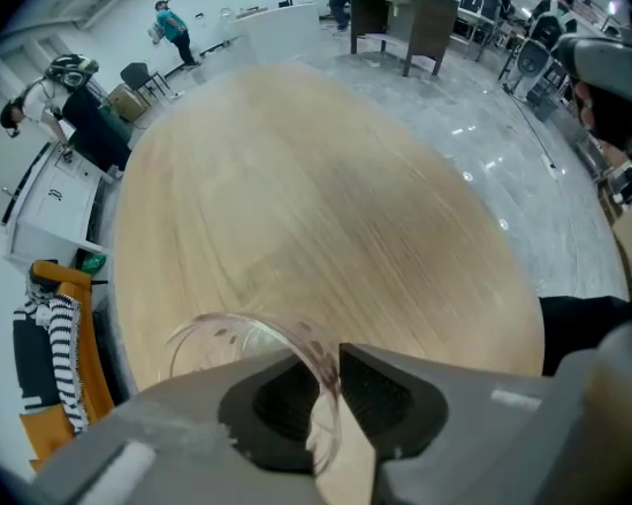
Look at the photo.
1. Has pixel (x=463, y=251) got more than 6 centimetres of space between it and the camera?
Yes.
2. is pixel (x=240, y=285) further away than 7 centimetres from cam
Yes.
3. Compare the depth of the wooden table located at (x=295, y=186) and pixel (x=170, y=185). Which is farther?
Pixel (x=170, y=185).
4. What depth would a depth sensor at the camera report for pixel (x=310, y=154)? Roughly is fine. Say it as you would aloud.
Eighteen centimetres.
